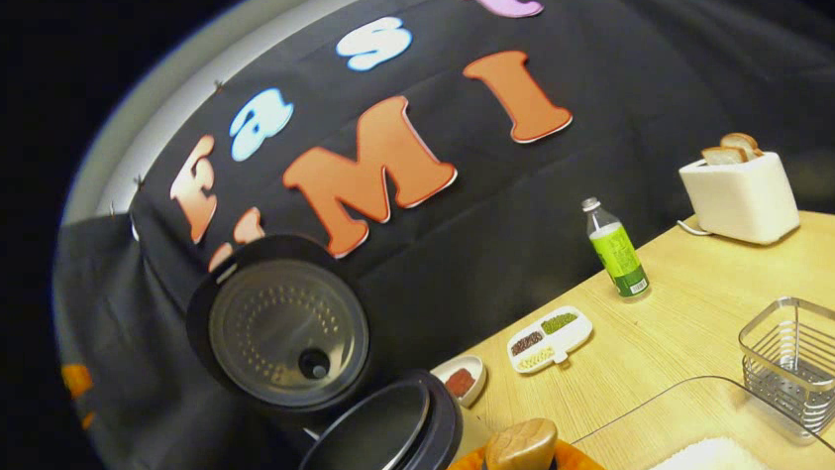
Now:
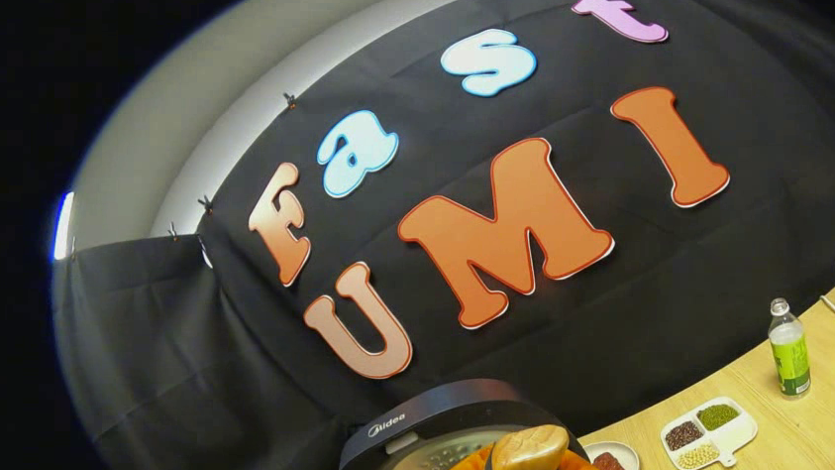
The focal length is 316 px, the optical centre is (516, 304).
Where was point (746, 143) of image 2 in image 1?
[596, 89]
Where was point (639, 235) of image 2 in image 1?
[483, 168]
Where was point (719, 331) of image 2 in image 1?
[568, 254]
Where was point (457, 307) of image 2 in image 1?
[327, 239]
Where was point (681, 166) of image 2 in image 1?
[523, 110]
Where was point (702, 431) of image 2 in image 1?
[542, 337]
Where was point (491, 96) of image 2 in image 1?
[368, 70]
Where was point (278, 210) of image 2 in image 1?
[194, 177]
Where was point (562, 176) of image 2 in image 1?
[414, 124]
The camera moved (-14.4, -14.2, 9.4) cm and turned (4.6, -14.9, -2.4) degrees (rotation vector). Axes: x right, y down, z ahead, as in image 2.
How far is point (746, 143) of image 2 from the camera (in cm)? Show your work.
Match in image 1: (596, 89)
Lens distortion: too large to triangulate
Depth by eye ≈ 48.3 cm
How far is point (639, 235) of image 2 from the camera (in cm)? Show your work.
Match in image 1: (483, 168)
Lens distortion: too large to triangulate
Depth by eye ≈ 58.8 cm
